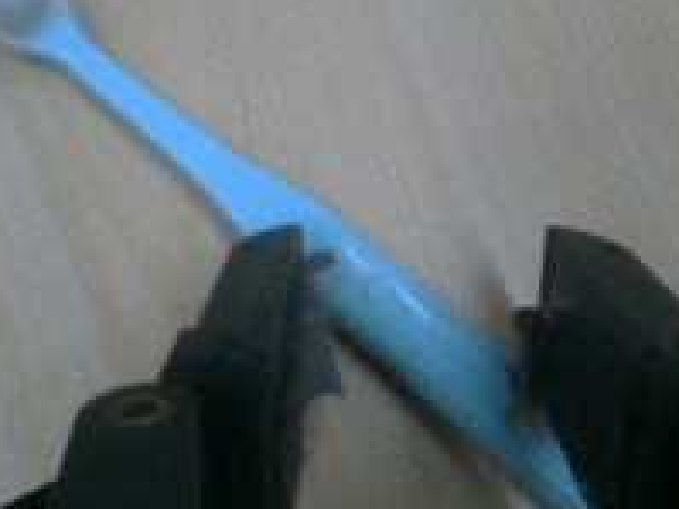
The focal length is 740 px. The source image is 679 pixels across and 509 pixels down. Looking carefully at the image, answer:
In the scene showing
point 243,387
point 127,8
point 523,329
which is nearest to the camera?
point 243,387

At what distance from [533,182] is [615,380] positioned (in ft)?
0.187

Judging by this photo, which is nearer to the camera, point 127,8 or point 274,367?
point 274,367

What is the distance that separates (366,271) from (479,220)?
0.078 ft

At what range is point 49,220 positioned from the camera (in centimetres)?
11.4

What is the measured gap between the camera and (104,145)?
11.8 cm

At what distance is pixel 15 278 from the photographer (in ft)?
0.367

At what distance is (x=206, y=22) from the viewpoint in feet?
0.408

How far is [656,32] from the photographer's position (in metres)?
0.132

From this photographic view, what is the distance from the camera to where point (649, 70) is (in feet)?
0.426

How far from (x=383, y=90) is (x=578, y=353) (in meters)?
0.061

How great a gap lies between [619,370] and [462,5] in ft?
0.264

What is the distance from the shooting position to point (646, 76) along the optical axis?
5.10 inches

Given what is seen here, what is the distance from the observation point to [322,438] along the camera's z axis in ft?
0.362

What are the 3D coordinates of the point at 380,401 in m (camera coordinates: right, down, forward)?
(0.006, 0.022, 0.112)

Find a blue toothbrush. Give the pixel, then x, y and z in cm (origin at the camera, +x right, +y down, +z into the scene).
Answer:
(196, 141), at (-2.2, -1.8, 11.7)

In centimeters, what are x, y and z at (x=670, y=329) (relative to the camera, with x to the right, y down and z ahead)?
(3.2, 0.7, 7.0)

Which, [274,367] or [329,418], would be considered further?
[329,418]
